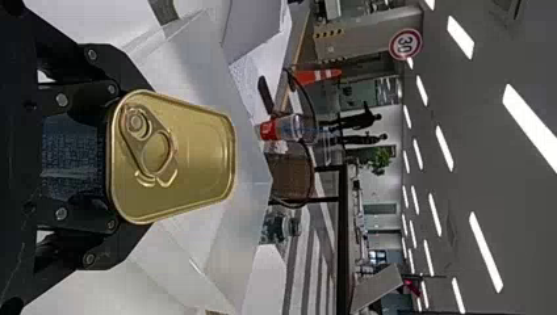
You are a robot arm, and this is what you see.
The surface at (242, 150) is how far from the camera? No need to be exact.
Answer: 0.52 m.
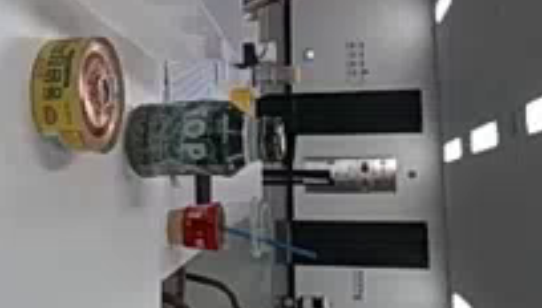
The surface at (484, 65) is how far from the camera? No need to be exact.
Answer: 6.99 m.
